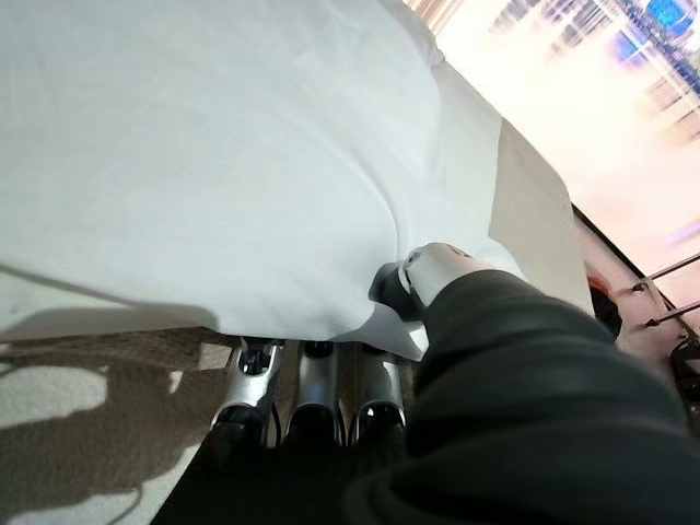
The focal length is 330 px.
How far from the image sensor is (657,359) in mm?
2260

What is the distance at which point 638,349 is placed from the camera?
86.82 inches

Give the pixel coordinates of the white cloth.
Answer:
(196, 141)
